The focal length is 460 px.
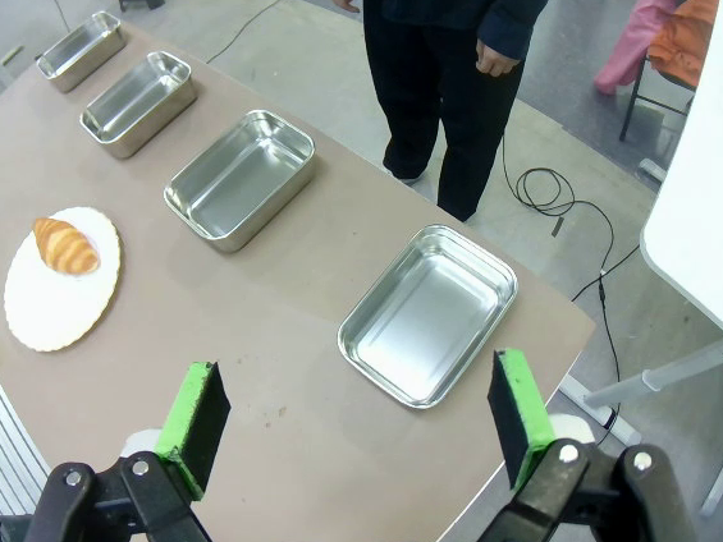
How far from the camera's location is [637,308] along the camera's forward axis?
1.404 meters

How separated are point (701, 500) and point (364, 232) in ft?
4.930

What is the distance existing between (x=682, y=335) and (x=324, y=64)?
1828mm

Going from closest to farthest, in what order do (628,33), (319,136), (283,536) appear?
(283,536) → (319,136) → (628,33)

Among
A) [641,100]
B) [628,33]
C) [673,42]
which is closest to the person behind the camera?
[673,42]

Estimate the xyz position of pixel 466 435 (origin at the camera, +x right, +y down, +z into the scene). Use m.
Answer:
(0.114, 0.176, 0.468)

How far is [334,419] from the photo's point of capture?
48.3 cm

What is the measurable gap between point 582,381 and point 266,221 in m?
1.195

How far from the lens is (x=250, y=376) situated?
0.507 metres

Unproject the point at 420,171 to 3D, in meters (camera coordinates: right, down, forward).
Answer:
(0.205, -0.343, 1.573)

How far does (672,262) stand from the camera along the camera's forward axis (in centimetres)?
53.2

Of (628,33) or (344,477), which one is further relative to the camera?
(628,33)

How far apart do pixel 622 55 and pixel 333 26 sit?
1344 mm

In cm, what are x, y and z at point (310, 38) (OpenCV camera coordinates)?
(-23.6, -110.8, 201.0)

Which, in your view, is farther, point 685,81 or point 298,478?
point 685,81

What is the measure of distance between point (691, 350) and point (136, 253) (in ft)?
5.467

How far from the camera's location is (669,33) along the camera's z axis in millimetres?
1271

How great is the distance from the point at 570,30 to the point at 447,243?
2.142 m

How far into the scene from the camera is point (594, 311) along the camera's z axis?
1.418 metres

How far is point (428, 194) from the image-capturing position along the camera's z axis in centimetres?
161.9

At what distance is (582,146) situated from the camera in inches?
66.46

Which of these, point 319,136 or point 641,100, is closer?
point 319,136

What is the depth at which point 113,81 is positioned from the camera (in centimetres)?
73.4
